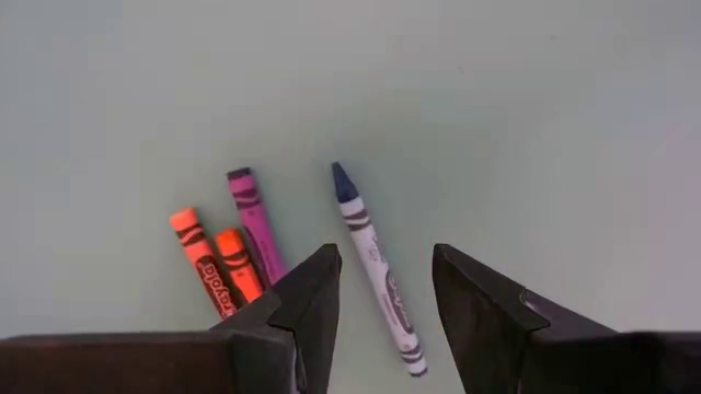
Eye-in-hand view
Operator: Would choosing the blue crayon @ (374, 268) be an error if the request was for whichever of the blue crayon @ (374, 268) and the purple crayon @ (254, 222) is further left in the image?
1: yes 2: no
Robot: 1
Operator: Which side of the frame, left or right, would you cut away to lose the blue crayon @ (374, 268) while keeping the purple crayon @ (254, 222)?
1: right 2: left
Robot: 1
